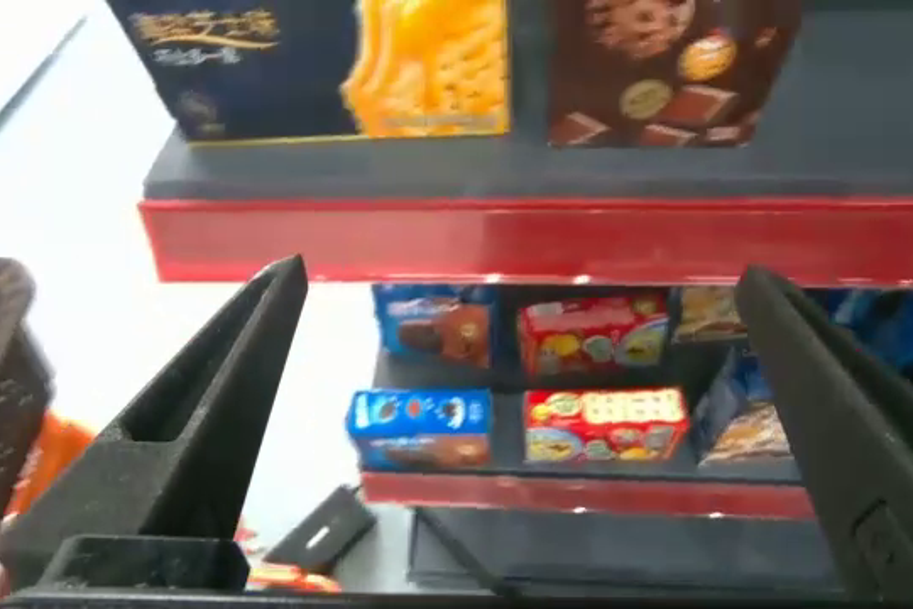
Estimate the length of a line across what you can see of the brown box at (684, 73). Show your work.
Real size ≈ 9.0 cm
Edge pixels: (548, 73), (776, 73)
Size in the image = 776 − 548 = 228 px
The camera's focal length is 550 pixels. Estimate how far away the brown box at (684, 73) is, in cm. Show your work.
Distance = focal length × real size / size in the image = 550 × 9.0 / 228 = 21.7 cm
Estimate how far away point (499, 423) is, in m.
0.61
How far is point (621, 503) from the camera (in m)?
0.61
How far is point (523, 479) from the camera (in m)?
0.59
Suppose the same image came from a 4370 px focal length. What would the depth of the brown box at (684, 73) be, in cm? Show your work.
Distance = focal length × real size / size in the image = 4370 × 9.0 / 228 = 172.5 cm
